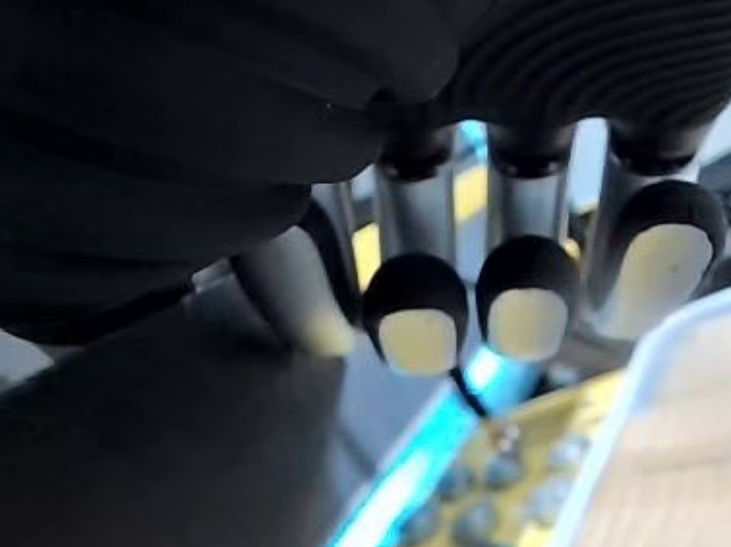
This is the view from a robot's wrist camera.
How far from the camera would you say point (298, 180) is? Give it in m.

0.065 m

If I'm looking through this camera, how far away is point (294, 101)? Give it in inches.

2.3 in

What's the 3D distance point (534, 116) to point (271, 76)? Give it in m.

0.043 m

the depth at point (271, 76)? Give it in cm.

5.6 cm

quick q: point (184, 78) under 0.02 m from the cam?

no

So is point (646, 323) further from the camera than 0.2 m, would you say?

no

